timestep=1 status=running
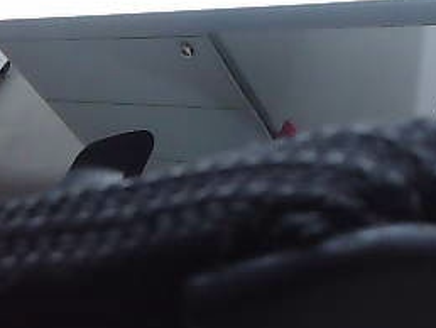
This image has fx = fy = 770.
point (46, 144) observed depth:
2.30m.
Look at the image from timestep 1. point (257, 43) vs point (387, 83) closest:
Point (257, 43).
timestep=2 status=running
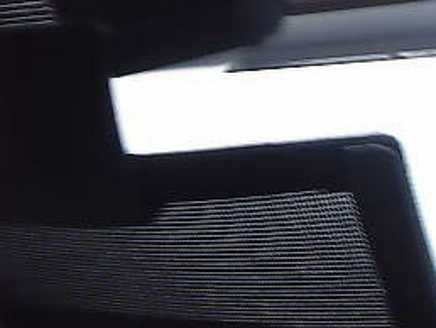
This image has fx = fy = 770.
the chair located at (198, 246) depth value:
0.57m.
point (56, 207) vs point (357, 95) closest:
Point (56, 207).
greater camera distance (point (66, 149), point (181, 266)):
Point (181, 266).
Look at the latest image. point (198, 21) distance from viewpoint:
0.48m.
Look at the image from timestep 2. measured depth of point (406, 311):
0.54m.
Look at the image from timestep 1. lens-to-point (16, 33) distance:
0.79m.
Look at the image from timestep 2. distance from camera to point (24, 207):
0.56m.
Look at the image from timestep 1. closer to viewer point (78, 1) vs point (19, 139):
Point (78, 1).
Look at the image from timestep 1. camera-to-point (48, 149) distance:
2.27m.
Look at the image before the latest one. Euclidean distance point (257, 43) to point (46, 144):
1.41m.
